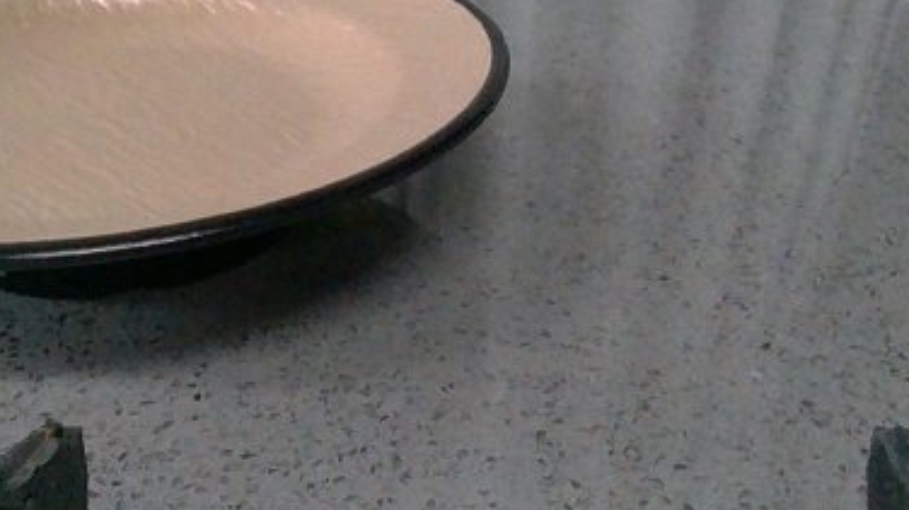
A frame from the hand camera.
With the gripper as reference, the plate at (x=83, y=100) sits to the left.
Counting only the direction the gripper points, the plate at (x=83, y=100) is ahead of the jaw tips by 21.6 centimetres.
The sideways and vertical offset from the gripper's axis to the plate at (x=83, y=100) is 10.4 centimetres to the left and 4.7 centimetres down.
